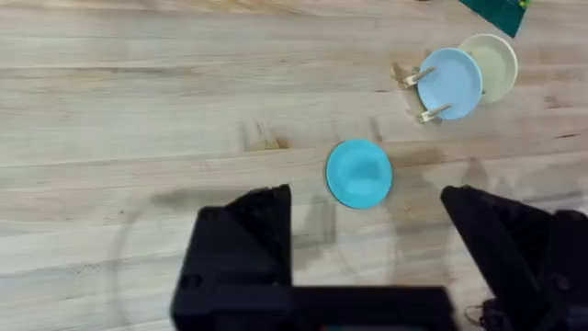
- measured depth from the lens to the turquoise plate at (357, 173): 0.33 meters
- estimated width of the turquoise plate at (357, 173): 0.07 meters
